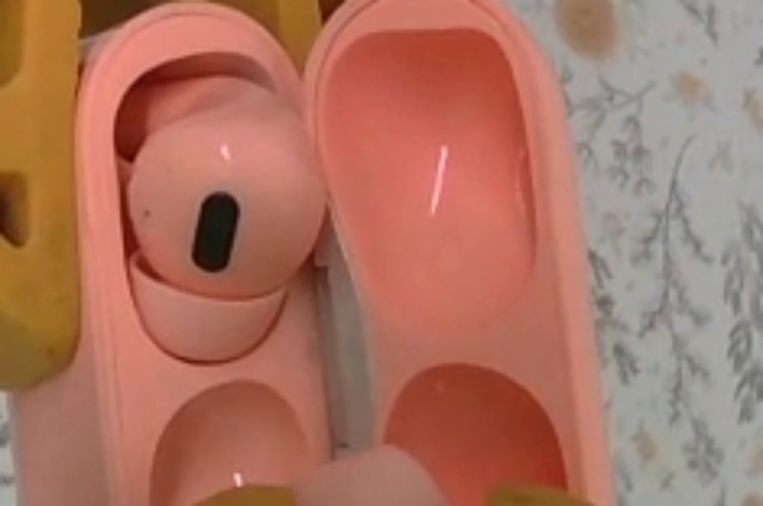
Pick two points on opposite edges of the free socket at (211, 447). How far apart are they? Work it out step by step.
True size: about 1.2 cm
Edges: (153, 463), (297, 424)
Size in the image = sqrt((297 - 153)^2 + (463 - 424)^2) = 149 px
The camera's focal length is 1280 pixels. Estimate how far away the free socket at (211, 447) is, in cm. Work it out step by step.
Depth = focal length * true size / size in the image = 1280 * 1.2 / 149 = 10.3 cm
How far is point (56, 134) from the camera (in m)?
0.10
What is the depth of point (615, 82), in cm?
59.7
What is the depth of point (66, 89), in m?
0.10
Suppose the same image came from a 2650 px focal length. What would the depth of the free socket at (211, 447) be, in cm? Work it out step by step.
Depth = focal length * true size / size in the image = 2650 * 1.2 / 149 = 21.3 cm
